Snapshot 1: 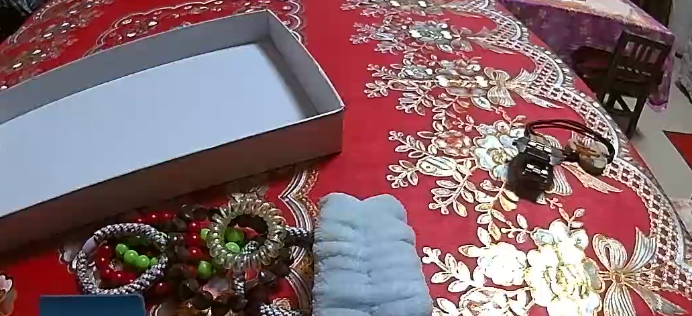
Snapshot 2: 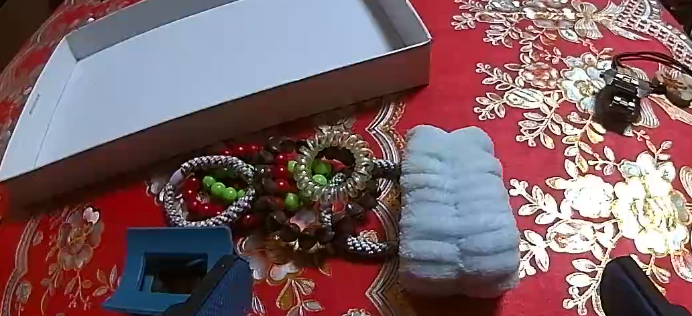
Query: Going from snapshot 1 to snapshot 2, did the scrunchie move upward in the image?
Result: Yes
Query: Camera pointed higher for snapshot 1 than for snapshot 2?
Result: Yes
